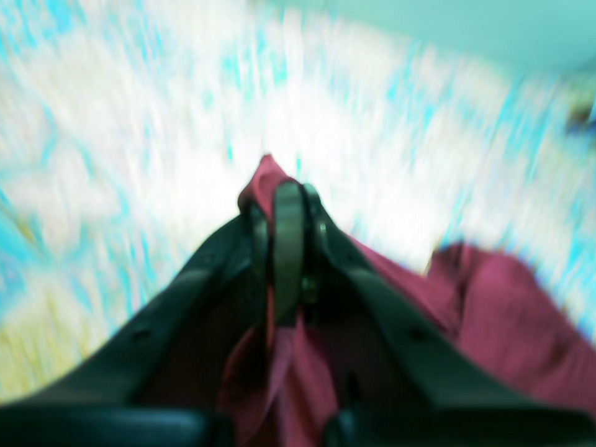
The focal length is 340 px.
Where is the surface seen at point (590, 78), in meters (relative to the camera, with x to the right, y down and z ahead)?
(0.588, -0.292, 0.694)

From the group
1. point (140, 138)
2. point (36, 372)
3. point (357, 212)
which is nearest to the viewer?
point (36, 372)

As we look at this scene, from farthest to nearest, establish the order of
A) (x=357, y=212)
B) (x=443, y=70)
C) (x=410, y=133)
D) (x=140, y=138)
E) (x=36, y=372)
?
(x=443, y=70) > (x=410, y=133) > (x=357, y=212) > (x=140, y=138) > (x=36, y=372)

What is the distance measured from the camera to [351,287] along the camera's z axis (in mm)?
78

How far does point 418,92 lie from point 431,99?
0.023m

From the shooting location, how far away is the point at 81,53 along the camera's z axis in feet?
1.126

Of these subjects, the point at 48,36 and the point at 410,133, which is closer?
the point at 48,36

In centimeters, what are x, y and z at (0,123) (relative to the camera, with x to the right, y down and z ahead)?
(-25.9, -8.7, 28.3)

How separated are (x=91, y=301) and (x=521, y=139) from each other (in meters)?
0.670

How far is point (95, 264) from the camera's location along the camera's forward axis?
10.40 inches

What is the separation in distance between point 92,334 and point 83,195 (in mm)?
118

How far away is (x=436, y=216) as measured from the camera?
17.05 inches

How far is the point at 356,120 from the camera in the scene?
45.4 centimetres

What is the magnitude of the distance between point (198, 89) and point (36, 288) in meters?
0.255

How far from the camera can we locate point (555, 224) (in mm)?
526

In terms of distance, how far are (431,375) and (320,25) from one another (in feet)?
1.850

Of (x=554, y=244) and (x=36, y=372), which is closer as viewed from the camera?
(x=36, y=372)

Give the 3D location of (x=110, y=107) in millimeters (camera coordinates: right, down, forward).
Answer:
(-187, -116, 329)

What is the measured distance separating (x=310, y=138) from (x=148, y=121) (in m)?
0.180

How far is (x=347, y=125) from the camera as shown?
44.4cm

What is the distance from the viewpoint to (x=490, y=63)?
63.2cm

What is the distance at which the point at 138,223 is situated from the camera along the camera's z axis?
29.1 cm

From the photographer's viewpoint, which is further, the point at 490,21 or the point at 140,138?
the point at 490,21
